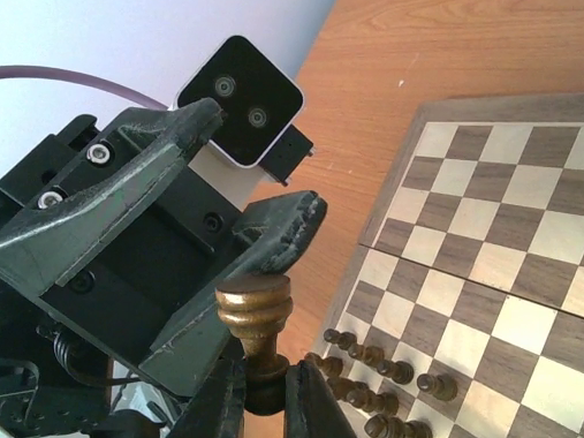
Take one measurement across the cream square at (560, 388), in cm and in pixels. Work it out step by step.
Real span ~ 2.9 cm
Edges: (549, 417), (570, 367)
Span in pixels = sqrt((570 - 549)**2 + (417 - 367)**2) = 54 px
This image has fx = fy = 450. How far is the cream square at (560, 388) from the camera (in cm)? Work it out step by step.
Distance = focal length * real span / span in pixels = 450 * 2.9 / 54 = 24.2 cm
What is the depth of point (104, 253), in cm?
15.0
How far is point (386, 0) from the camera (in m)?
0.556
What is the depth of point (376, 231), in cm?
39.3
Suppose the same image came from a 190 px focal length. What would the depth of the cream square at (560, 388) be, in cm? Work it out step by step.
Distance = focal length * real span / span in pixels = 190 * 2.9 / 54 = 10.2 cm
